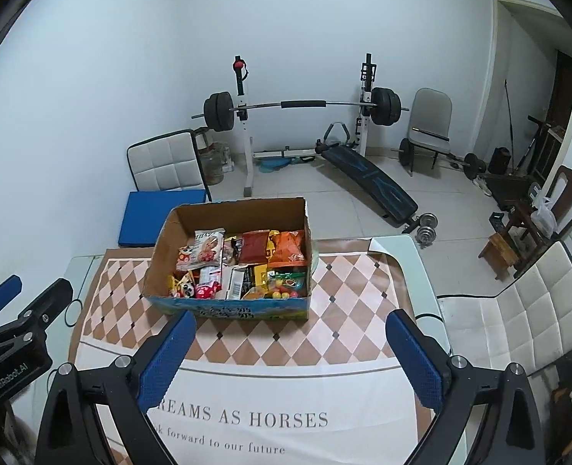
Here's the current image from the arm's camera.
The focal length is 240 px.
Depth-wise, the point at (126, 77) or the point at (486, 204): which comes first? Reply in plain English.
Between the point at (126, 77) and the point at (486, 204), the lens is nearest to the point at (126, 77).
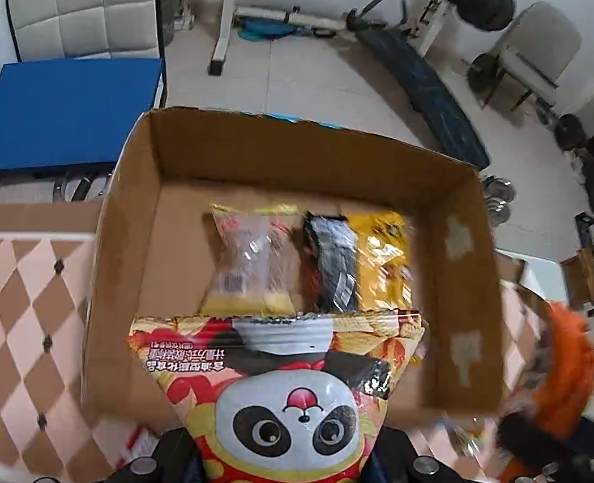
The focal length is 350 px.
Depth-wise, the point at (52, 390) or the point at (258, 367): which comes first? Reply in plain English.
Between the point at (52, 390) and the point at (258, 367), the lens is nearest to the point at (258, 367).
